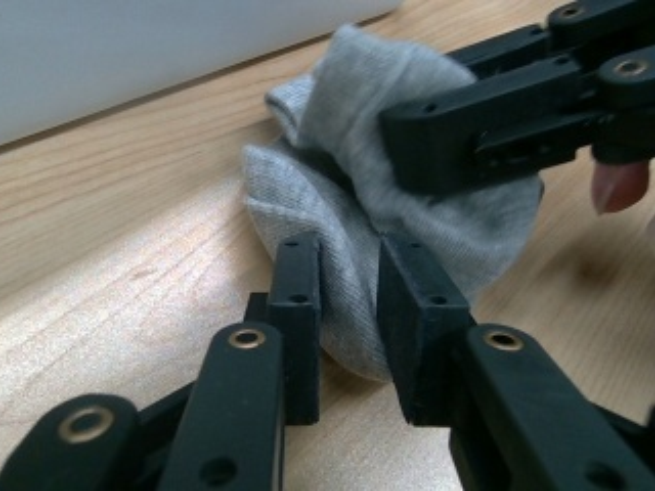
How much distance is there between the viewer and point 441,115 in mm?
91

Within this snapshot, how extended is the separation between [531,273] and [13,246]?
15.7 cm

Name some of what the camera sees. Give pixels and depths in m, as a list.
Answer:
- sock (353, 154): 0.110 m

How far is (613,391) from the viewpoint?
13.9 centimetres

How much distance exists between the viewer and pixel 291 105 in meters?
0.123

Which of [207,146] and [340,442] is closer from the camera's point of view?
[340,442]

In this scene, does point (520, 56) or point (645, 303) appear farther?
point (645, 303)

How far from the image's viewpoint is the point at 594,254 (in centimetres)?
17.5

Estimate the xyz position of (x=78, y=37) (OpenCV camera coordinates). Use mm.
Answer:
(-64, -54, 111)

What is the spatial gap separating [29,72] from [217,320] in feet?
0.258

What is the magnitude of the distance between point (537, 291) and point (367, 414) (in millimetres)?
79

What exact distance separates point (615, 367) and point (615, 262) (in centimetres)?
4.9

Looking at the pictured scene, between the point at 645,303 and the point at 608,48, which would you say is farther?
the point at 645,303

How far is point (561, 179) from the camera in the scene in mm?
197

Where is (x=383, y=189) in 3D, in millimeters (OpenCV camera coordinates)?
(13, -14, 108)

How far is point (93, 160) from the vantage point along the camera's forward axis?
0.417 ft

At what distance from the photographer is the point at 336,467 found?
0.101 meters

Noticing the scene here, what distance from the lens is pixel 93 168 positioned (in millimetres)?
125
